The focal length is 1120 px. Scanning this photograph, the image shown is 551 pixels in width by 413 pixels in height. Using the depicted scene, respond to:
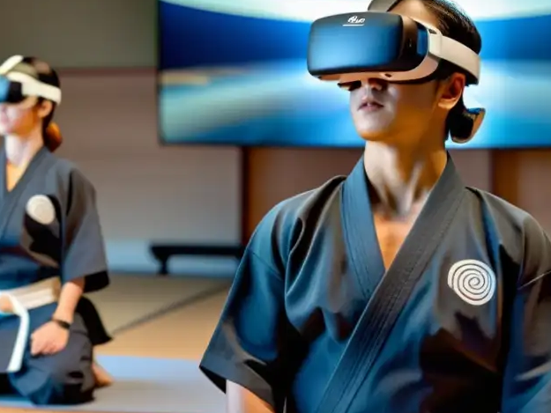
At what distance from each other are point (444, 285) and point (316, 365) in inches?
8.4

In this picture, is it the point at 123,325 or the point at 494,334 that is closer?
the point at 494,334

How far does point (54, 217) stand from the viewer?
143 inches

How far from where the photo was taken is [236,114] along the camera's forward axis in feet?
21.3

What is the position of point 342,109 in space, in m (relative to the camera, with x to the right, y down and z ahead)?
(0.38, -0.55, 6.35)

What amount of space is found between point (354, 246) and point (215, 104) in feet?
16.3

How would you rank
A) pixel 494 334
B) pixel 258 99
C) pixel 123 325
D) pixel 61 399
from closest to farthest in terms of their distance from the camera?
pixel 494 334
pixel 61 399
pixel 123 325
pixel 258 99

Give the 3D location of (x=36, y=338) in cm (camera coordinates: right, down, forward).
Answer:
(-75, 42, 352)

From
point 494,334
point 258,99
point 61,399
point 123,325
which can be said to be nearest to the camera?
point 494,334

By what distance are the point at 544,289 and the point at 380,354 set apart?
0.25 m

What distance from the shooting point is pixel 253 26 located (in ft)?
21.2

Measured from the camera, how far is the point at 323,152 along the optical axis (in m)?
6.72

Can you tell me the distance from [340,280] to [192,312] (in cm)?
374

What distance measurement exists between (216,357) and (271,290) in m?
0.12

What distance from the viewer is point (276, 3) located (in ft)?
21.0

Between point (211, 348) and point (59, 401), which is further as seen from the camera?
point (59, 401)

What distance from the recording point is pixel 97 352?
429 centimetres

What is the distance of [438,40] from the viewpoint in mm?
1531

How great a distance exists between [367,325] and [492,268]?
196 millimetres

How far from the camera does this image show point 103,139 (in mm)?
6986

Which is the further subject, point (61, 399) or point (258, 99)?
point (258, 99)

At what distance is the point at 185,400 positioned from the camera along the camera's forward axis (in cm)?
346

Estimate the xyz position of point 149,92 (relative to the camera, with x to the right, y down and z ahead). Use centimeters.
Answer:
(-78, -71, 693)
